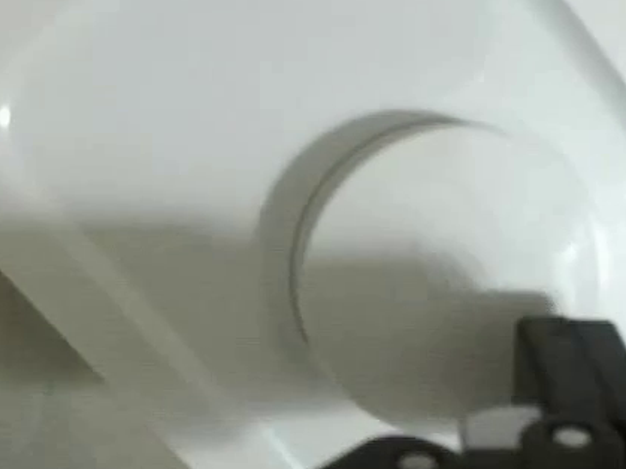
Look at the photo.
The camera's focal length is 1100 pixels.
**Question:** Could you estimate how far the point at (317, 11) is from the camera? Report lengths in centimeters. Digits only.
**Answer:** 17.2

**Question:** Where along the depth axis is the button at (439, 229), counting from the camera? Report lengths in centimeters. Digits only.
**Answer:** 17.1

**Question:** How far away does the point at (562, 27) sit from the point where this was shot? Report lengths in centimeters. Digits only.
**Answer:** 17.5

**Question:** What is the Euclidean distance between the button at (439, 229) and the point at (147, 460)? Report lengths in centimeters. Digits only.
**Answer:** 20.5

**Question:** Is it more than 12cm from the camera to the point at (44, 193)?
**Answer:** Yes

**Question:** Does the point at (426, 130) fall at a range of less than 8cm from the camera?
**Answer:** No

